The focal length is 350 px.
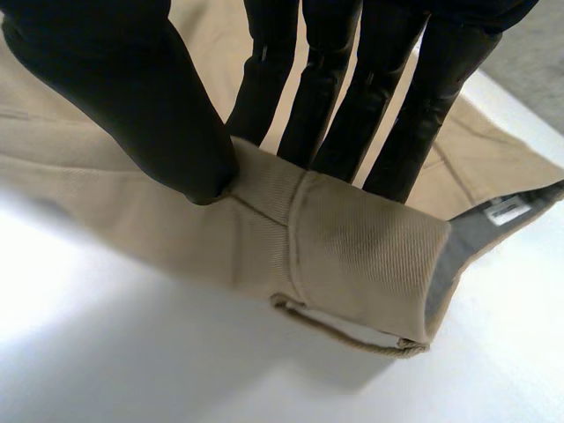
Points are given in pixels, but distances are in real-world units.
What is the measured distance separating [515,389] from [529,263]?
117 mm

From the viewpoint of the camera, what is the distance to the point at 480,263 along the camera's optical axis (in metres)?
0.241

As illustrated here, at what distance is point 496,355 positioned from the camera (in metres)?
0.196

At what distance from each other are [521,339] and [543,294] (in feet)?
0.196

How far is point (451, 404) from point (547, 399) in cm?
6.9

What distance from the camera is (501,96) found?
1.849ft

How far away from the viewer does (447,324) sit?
196 millimetres

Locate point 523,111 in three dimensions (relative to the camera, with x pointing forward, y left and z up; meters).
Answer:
(0.558, -0.397, 0.158)

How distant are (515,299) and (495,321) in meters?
0.035

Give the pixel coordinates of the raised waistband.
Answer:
(352, 251)

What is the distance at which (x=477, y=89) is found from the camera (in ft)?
1.724

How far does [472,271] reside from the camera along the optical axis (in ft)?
0.763

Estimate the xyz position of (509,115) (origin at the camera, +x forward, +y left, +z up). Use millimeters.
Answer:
(510, -342, 139)

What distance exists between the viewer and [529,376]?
0.195 meters

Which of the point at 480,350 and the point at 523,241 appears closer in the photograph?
the point at 480,350

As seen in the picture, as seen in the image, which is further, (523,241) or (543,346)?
(523,241)

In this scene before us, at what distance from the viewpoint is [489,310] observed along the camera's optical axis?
216 mm
